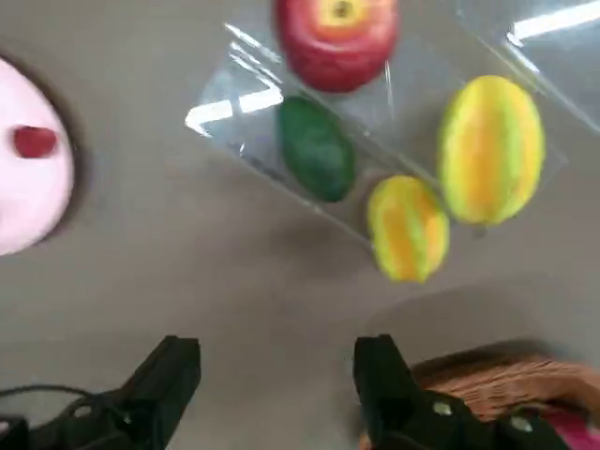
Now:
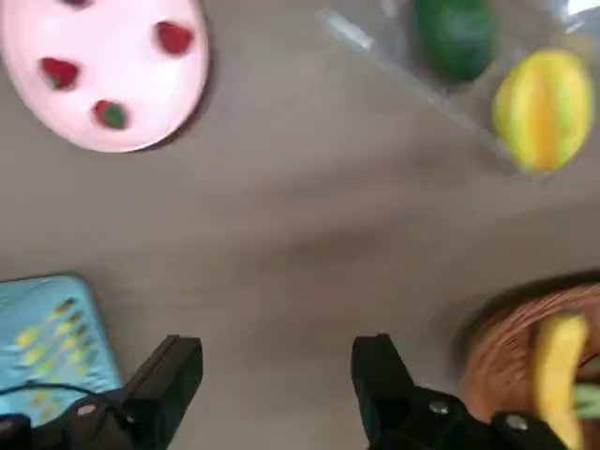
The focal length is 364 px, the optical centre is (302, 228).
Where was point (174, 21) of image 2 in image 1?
[37, 123]
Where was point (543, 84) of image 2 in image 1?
[400, 210]
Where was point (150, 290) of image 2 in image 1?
[33, 384]
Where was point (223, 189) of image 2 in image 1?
[107, 284]
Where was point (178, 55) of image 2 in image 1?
[45, 157]
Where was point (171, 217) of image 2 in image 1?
[51, 311]
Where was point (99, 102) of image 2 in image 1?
out of view
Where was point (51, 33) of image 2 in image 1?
out of view
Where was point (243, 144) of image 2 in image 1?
[124, 241]
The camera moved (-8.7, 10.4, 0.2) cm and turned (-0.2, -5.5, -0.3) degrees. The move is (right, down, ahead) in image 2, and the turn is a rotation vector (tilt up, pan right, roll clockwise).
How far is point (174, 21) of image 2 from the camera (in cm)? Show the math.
In image 1: (37, 123)
Lens distortion: small
Without the rotation = (37, 123) rotated by (0.2, 5.5, 0.3) degrees = (87, 127)
Parallax in y = 127 − 21 = 106 px
Pixels from centre = 127 − 228 = -101 px
Depth = (focal length × move down − pixels from centre × move ahead) ÷ parallax = (364 × 10.4 − (-101) × 0.2) ÷ 106 = (3785.6 − (-20.2)) ÷ 106 = 3805.8 ÷ 106 = 35.9 cm
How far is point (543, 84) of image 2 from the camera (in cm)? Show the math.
In image 1: (400, 210)
Lens distortion: small
Without the rotation = (400, 210) rotated by (0.2, 5.5, 0.3) degrees = (439, 209)
Parallax in y = 209 − 84 = 125 px
Pixels from centre = 209 − 228 = -19 px
Depth = (focal length × move down − pixels from centre × move ahead) ÷ parallax = (364 × 10.4 − (-19) × 0.2) ÷ 125 = (3785.6 − (-3.8)) ÷ 125 = 3789.4 ÷ 125 = 30.3 cm
